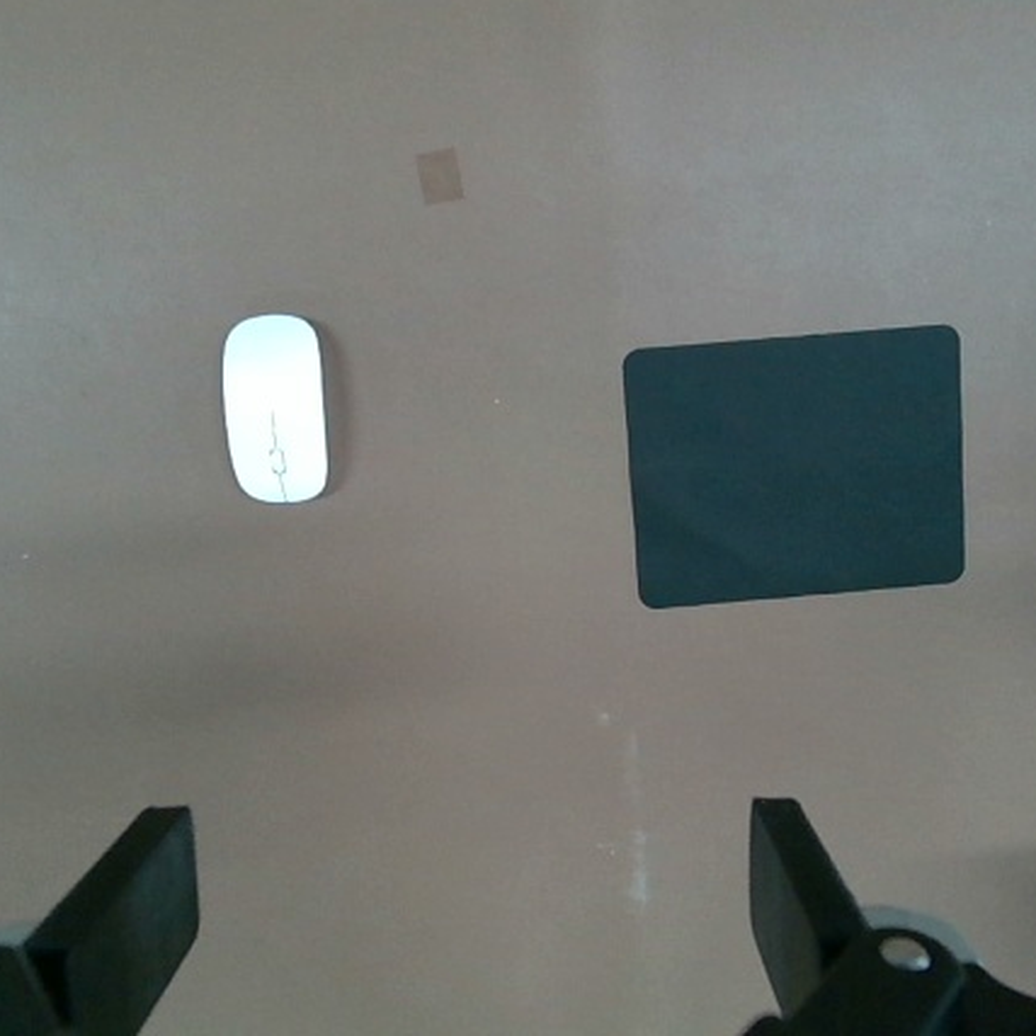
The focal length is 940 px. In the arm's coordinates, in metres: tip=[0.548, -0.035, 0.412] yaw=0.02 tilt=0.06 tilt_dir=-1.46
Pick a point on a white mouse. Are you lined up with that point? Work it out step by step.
White mouse: at (272, 370)
Spot straight below the gripper: (516, 466)
Offset right in the picture: about -0.143 m
Offset up in the picture: about 0.063 m
Picture right, in the arm's axes = (cos(yaw), sin(yaw)) = (cos(0.02), sin(0.02)) = (1.000, 0.020)
Picture up, in the arm's axes = (-sin(yaw), cos(yaw)) = (-0.020, 1.000)
Move = offset right * picture right + offset up * picture up = -0.143 * (1.000, 0.020) + 0.063 * (-0.020, 1.000) = (-0.144, 0.060) m
Target = tip + move = (0.548, -0.035) + (-0.144, 0.060) = (0.404, 0.025) m
Distance to move = sqrt((-0.144)^2 + 0.060^2) = 0.156 m
Lined up (within 0.02 m)? 0.156 >= 0.02, so no
